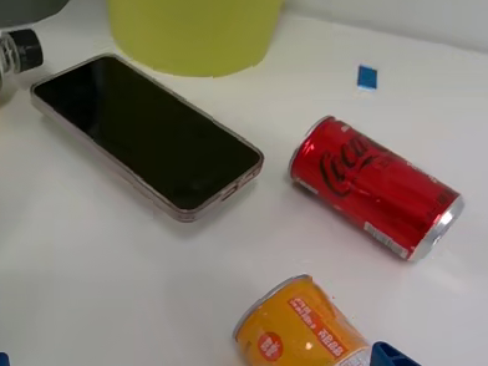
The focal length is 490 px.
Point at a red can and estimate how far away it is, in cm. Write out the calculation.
Pixel: (389, 198)
Endpoints: (305, 138), (442, 234)
Size in pixels = √((442 - 305)² + (234 - 138)²) = 167 px
Physical size ≈ 10.4 cm
Depth = focal length · physical size / size in pixels = 490 · 10.4 / 167 = 30.5 cm
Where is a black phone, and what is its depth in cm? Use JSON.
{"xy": [186, 162], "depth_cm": 31.0}
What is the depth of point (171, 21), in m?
0.41
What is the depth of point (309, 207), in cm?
34.8
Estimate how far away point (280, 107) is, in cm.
42.6
